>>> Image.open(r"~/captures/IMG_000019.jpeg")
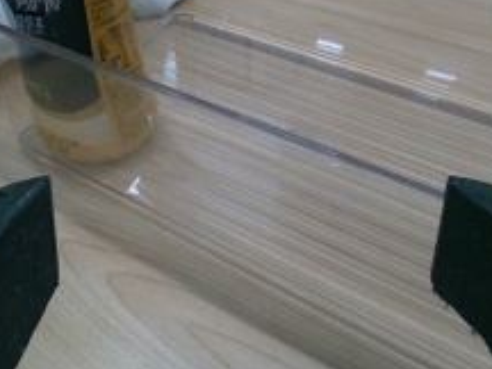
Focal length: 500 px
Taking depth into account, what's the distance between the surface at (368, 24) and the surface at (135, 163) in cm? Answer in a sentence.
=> It comes to 19.1 centimetres.
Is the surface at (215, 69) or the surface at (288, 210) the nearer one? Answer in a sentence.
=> The nearer one is the surface at (288, 210).
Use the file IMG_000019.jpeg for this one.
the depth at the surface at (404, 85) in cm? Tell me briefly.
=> About 29.1 centimetres.
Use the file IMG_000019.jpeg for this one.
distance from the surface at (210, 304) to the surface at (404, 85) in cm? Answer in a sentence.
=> I'd say 17.7 centimetres.
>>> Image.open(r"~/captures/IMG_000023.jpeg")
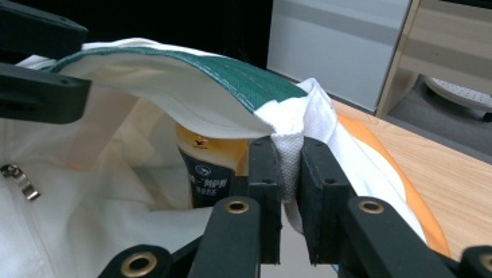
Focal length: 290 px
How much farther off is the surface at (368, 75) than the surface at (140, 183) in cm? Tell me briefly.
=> Roughly 111.5 centimetres farther from the camera.
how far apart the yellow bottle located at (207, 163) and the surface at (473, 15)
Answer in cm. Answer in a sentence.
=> It comes to 130.8 centimetres.
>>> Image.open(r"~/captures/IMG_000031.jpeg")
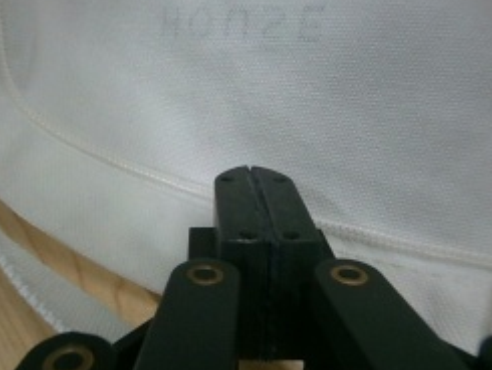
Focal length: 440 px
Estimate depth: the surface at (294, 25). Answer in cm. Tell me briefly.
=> Roughly 10.7 centimetres.
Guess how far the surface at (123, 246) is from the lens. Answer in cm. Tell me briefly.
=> Close to 11.2 centimetres.
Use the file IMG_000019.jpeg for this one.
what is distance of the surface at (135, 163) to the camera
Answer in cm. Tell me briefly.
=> 24.3 centimetres or so.
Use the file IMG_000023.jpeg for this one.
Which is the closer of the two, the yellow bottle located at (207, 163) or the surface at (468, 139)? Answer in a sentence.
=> That's the yellow bottle located at (207, 163).
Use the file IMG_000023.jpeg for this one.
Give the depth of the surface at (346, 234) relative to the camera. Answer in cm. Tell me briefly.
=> 7.1 centimetres.
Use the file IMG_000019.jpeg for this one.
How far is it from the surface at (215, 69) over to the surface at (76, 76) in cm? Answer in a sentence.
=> It's about 12.1 centimetres.
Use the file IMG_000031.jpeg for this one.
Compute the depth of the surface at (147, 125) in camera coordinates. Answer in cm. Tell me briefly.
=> 13.4 centimetres or so.
